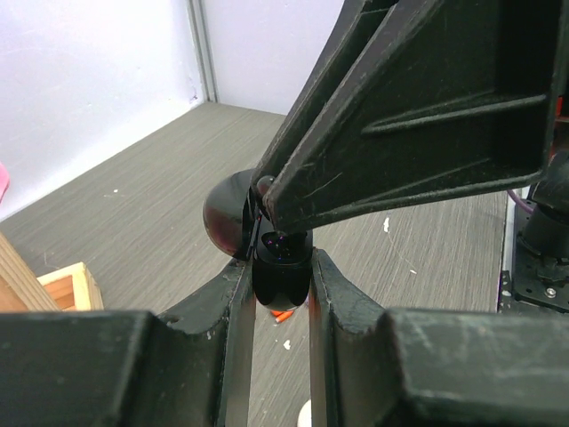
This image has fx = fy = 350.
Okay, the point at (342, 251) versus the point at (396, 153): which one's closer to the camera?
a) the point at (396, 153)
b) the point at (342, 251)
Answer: a
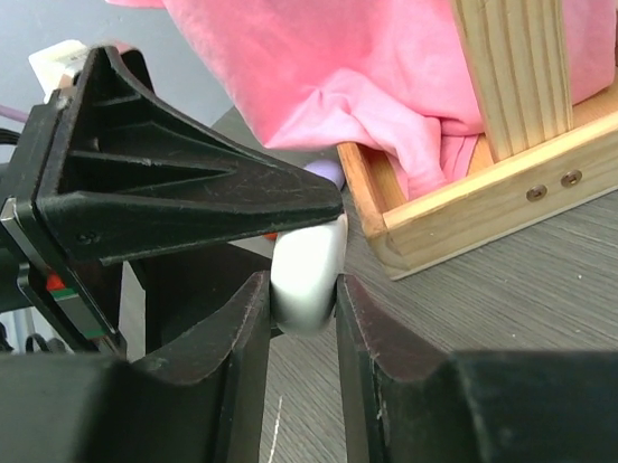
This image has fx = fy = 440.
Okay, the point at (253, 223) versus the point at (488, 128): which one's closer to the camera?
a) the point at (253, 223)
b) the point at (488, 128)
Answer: a
